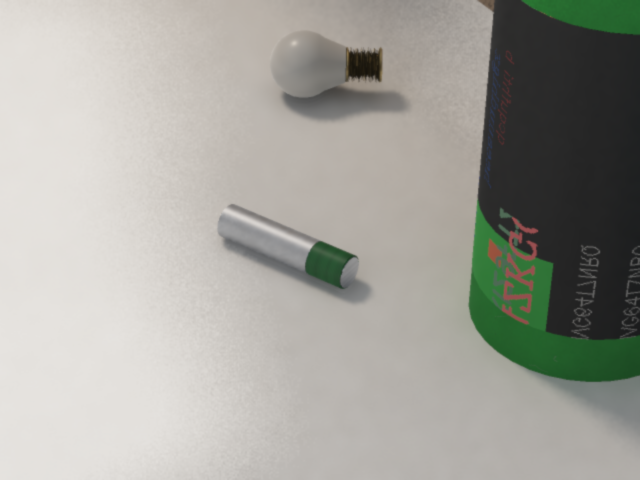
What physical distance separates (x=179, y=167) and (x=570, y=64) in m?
0.173

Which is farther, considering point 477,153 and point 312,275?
point 477,153

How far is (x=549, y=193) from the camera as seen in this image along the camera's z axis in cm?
52.3

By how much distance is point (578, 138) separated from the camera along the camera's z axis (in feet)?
1.674

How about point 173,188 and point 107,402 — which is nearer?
point 107,402

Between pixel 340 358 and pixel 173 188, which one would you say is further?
pixel 173 188

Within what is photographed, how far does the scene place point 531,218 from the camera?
1.744 ft

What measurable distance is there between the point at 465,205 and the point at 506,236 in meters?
0.080

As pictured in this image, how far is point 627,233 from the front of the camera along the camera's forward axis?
0.526 meters

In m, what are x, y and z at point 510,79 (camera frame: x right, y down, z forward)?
(0.049, -0.041, 0.517)

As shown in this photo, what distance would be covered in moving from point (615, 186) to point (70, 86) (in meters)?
0.224

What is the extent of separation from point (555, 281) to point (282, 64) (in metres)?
0.155

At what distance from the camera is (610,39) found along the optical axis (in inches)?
19.35

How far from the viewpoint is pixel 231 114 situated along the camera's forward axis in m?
0.659

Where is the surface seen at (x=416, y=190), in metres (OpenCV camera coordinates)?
(0.030, -0.015, 0.627)

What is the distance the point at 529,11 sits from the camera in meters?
0.500

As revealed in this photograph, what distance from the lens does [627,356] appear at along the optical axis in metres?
0.552
